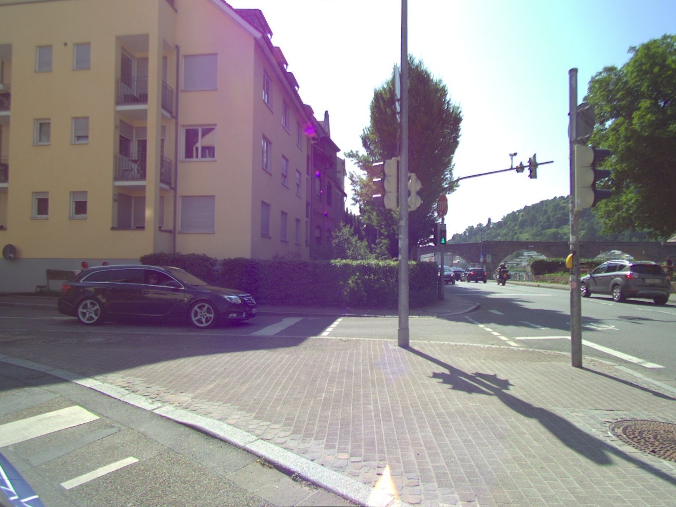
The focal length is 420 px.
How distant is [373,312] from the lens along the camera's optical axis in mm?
13749

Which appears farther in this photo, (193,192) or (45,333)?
(193,192)

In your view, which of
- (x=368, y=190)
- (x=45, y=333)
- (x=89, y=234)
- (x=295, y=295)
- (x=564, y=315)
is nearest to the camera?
(x=45, y=333)

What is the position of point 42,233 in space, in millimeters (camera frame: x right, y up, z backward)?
(-11271, 721, -15850)

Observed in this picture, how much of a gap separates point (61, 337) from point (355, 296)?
28.9 ft

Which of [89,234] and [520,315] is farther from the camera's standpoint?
[89,234]

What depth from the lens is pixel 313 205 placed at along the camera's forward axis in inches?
1141

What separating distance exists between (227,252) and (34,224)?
7431 millimetres

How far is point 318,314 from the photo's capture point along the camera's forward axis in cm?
1304

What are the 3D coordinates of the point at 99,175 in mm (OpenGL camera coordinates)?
(-8968, 2869, -15660)

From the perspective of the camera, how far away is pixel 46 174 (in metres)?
15.9

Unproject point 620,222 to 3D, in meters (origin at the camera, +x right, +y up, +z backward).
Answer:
(20.76, 2.17, -31.40)

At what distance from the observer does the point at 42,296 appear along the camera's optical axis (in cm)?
1575

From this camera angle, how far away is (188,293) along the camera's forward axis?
969 cm

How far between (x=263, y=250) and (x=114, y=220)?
580 centimetres

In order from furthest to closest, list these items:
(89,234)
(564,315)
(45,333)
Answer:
(89,234) → (564,315) → (45,333)

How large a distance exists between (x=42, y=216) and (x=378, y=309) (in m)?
14.5

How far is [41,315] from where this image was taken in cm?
1191

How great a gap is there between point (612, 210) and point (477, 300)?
2053cm

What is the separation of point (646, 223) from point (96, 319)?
32588mm

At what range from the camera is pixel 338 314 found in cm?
1300

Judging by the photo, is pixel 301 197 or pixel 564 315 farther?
pixel 301 197

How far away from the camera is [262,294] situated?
48.0 ft
